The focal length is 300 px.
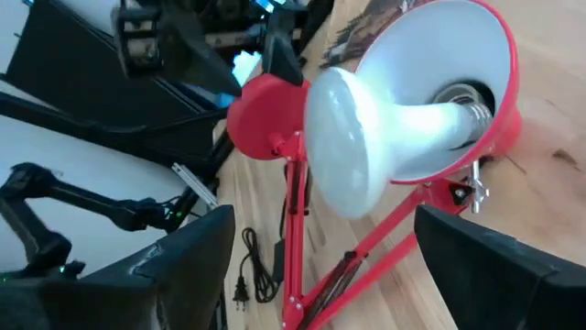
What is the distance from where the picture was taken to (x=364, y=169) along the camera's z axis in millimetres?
158

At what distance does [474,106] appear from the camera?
20.2 centimetres

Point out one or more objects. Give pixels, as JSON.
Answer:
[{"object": "metal thread", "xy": [478, 113]}]

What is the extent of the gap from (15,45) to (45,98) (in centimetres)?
41.8

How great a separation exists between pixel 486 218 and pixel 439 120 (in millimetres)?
125

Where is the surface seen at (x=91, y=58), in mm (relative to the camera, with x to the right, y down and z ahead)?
(-1613, -839, 2276)

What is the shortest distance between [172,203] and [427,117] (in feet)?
2.899

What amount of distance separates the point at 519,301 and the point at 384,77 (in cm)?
20.8

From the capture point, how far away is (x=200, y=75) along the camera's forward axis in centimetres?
23.5

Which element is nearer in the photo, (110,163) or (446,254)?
(446,254)

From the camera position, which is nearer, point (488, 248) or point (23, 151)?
point (488, 248)

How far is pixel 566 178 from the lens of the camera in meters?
0.224

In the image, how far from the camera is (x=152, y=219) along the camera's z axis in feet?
2.841

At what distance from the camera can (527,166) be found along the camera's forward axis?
24.5 cm

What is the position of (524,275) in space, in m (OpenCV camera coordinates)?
(0.047, 0.023, 0.061)

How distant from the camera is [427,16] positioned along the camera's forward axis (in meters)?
0.205

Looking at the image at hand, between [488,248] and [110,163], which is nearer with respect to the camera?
[488,248]

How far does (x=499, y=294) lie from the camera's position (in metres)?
0.068
